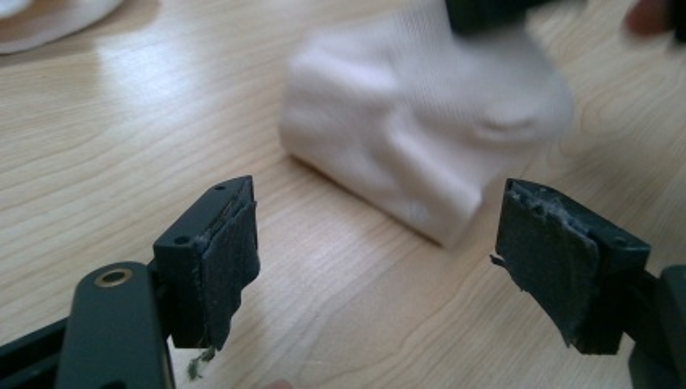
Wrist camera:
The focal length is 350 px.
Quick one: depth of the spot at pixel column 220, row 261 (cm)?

7.5 centimeters

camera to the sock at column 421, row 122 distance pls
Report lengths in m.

0.121 meters

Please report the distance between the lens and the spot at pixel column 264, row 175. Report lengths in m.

0.148 meters

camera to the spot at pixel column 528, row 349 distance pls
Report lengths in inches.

4.7 inches

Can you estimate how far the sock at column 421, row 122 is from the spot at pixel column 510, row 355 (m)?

0.085 meters

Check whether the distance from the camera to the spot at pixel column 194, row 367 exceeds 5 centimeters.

yes

